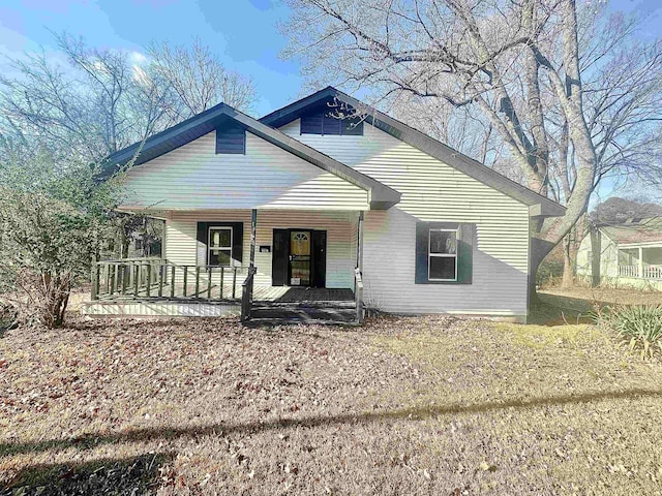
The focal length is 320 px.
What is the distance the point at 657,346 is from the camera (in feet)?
19.2

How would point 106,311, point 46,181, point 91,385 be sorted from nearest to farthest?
point 91,385, point 46,181, point 106,311

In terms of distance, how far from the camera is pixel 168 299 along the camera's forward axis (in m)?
7.51

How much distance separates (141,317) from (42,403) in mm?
3778

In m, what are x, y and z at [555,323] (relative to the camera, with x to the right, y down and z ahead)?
(6.48, 2.19, 9.21)

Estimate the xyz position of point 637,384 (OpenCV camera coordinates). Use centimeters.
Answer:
(457, 204, 476)

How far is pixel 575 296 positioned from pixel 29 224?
20.4 meters

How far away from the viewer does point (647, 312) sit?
20.6 ft

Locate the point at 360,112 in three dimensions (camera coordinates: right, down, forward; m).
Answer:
(0.81, -3.75, 8.80)

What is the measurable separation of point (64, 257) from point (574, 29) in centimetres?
1607

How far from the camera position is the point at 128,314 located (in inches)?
292

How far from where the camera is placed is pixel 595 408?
13.2ft

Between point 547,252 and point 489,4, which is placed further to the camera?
point 547,252

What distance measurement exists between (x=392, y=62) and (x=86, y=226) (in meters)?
9.34

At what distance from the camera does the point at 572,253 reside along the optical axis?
20.7 meters

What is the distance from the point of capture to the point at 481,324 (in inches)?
313

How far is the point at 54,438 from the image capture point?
317 cm

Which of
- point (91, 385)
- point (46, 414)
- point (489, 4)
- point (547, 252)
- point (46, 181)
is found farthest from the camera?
point (547, 252)

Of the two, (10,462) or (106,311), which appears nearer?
(10,462)

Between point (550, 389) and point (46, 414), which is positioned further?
point (550, 389)

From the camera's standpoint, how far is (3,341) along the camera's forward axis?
5750 mm

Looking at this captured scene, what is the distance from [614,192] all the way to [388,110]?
18899mm

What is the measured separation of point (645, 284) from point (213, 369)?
24.4 meters
